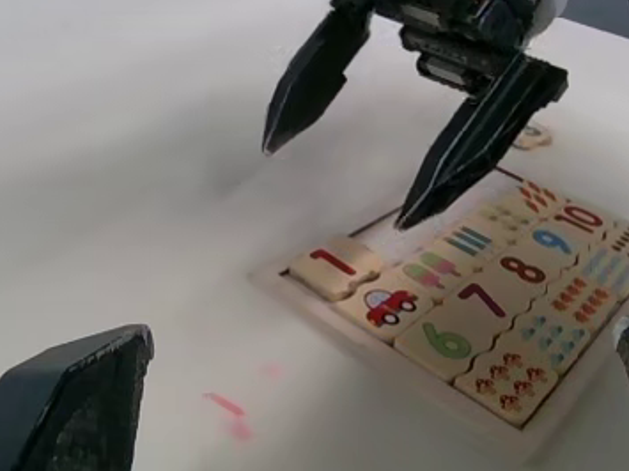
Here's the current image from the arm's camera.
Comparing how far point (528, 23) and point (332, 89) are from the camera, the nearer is point (528, 23).
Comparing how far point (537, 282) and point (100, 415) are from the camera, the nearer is point (100, 415).
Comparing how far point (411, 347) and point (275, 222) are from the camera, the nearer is point (411, 347).
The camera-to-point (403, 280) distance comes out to 30.2cm.
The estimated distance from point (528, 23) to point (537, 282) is 11.2cm.
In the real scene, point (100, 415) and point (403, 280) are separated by 23.0cm, point to point.
